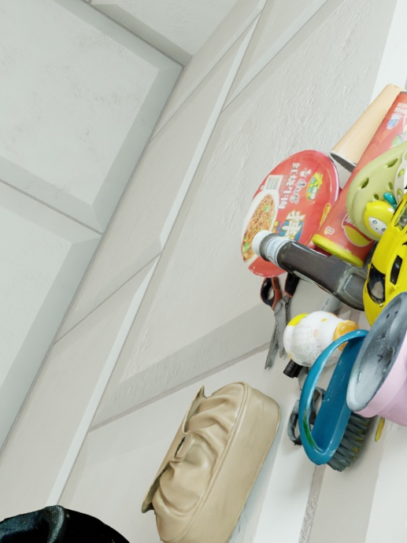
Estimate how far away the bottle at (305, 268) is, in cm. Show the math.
Edge pixels: (253, 237), (363, 291)
Physical size across the line of sight: about 14.8 cm
Size in the image = sqrt((363 - 253)^2 + (291 - 237)^2) = 123 px
Focal length: about 720 px
Distance = focal length * physical size / size in the image = 720 * 14.8 / 123 = 86.6 cm
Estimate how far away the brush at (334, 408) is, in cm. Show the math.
Edge pixels: (337, 338), (340, 471)
Physical size across the line of sight: about 13.3 cm
Size in the image = sqrt((340 - 337)^2 + (471 - 338)^2) = 133 px
Distance = focal length * physical size / size in the image = 720 * 13.3 / 133 = 72.0 cm
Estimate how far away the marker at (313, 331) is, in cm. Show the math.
Edge pixels: (328, 295), (328, 367)
Physical size across the line of sight: about 8.8 cm
Size in the image = 367 - 295 = 72 px
Distance = focal length * physical size / size in the image = 720 * 8.8 / 72 = 88.0 cm
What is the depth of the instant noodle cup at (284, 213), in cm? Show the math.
Edge pixels: (321, 151), (252, 272)
Physical size across the line of sight: about 19.6 cm
Size in the image = sqrt((321 - 252)^2 + (272 - 151)^2) = 139 px
Distance = focal length * physical size / size in the image = 720 * 19.6 / 139 = 101.5 cm
